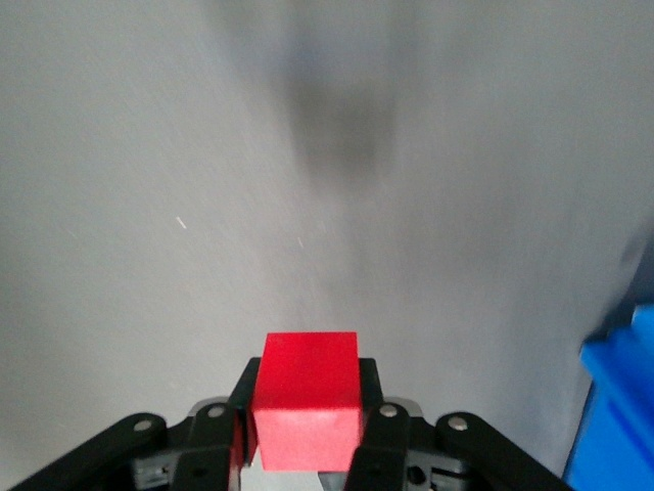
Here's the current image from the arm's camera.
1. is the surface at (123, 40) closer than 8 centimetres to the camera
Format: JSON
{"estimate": false}
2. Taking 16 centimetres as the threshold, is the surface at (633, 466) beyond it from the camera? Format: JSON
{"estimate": true}
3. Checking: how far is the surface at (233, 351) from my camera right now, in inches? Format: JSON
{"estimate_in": 11.1}
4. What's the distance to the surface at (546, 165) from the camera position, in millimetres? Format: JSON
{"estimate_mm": 222}
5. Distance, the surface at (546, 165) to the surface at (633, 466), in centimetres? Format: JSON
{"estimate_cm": 21.4}
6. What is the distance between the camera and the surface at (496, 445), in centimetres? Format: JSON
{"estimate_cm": 9.9}
